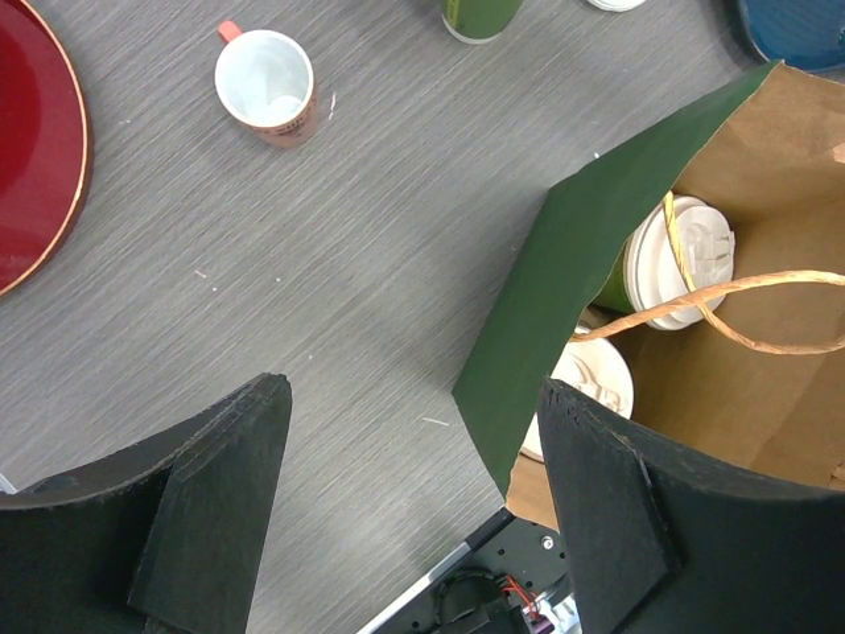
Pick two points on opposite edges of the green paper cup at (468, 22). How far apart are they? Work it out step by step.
True size: about 5.5 cm
Endpoints: (444, 22), (508, 22)
Size in the image = 508 - 444 = 64 px
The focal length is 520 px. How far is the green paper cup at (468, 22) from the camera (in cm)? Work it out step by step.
Depth = focal length * true size / size in the image = 520 * 5.5 / 64 = 44.7 cm
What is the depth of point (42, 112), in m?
0.434
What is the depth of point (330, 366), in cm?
45.8
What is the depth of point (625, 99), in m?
0.468
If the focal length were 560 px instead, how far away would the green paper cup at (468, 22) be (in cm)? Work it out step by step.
Depth = focal length * true size / size in the image = 560 * 5.5 / 64 = 48.1 cm
